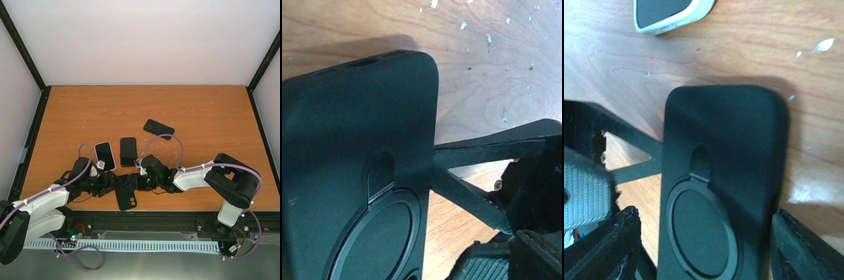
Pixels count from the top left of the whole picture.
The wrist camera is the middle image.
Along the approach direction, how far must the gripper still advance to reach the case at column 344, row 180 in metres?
Looking down the gripper's axis, the fingertips are behind the case at column 344, row 180 by 0.013 m.
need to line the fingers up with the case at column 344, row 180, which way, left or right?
From the hand's current position, the case at column 344, row 180 is to the left.
